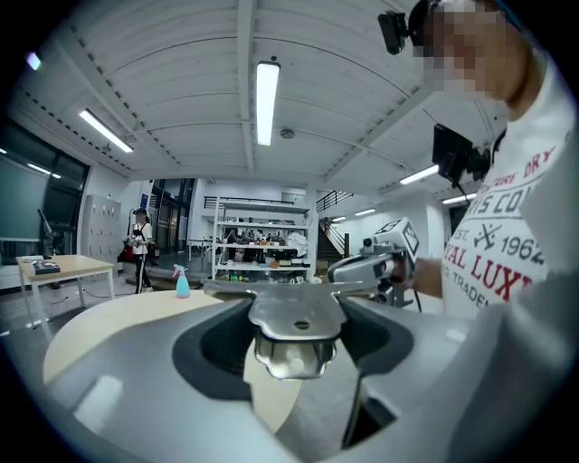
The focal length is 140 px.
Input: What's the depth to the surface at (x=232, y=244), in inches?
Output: approximately 95.8 inches
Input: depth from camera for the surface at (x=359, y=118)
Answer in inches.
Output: approximately 60.1 inches
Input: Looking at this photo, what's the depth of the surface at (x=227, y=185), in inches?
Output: approximately 256.8 inches
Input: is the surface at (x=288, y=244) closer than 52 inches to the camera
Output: no
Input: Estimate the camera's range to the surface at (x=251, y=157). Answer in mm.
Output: approximately 2436 millimetres
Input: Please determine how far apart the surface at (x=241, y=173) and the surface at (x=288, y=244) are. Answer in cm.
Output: approximately 208.6 centimetres
